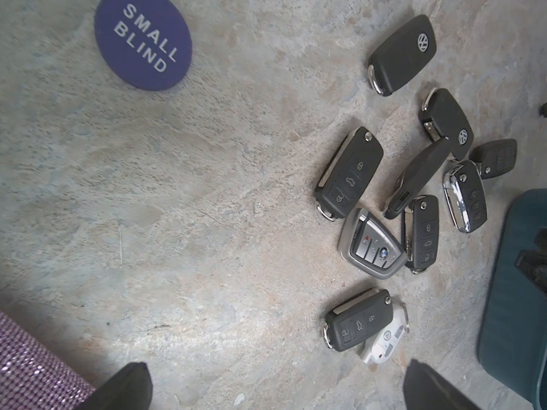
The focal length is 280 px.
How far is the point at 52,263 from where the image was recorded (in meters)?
0.145

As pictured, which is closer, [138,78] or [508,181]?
[138,78]

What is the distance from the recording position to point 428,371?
0.080 m

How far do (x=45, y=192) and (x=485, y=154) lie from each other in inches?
13.86

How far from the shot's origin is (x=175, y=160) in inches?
6.48

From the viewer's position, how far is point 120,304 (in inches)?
6.30

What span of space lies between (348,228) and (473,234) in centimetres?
18.6

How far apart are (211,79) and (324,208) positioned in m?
0.109

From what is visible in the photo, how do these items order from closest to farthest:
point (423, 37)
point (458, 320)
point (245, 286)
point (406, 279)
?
point (245, 286), point (423, 37), point (406, 279), point (458, 320)

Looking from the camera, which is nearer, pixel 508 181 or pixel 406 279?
pixel 406 279

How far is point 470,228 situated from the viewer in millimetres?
271

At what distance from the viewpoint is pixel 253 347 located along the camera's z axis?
0.655 ft

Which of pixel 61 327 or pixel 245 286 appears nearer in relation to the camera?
pixel 61 327

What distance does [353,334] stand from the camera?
219 mm

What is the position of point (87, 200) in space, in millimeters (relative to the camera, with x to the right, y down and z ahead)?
(-98, -2, 149)

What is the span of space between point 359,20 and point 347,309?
207 mm

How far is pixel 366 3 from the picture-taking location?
0.208 meters

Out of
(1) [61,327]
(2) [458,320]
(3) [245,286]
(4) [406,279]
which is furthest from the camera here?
(2) [458,320]

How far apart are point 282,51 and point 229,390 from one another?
22.2 cm

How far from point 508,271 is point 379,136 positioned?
0.777 feet

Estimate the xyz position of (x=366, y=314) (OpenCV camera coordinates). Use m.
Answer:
(0.077, 0.085, 0.223)

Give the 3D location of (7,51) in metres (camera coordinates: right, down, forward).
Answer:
(-0.120, -0.065, 0.130)

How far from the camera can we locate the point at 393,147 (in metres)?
0.237
